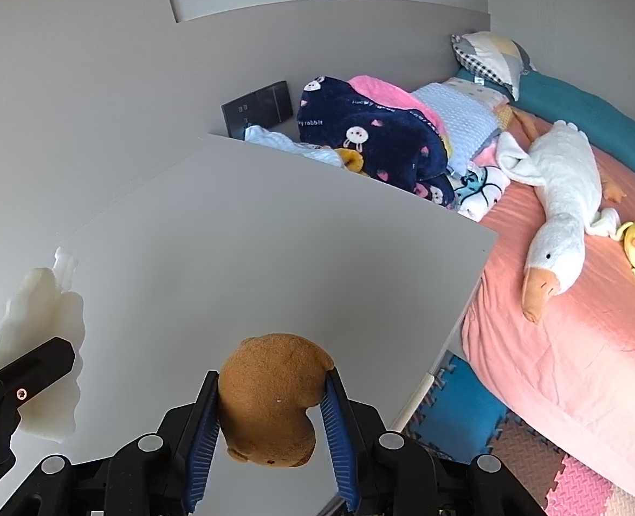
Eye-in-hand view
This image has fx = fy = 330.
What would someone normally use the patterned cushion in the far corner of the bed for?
Resting or propping up the head
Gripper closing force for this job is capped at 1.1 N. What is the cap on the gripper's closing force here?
The closing force is capped at 1.1 N.
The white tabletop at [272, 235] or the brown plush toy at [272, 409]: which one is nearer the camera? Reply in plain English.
The white tabletop at [272, 235] and the brown plush toy at [272, 409] differ in depth, and the closer of them is the brown plush toy.
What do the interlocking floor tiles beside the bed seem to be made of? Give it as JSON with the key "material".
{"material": "foam"}
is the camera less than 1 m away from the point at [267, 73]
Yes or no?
yes
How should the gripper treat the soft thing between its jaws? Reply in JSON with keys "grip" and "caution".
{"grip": "light, steady squeeze", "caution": "avoid crushing or tearing the soft surface"}
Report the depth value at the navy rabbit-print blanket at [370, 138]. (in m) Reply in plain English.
The camera sees the navy rabbit-print blanket at [370, 138] at a depth of 0.544 m.
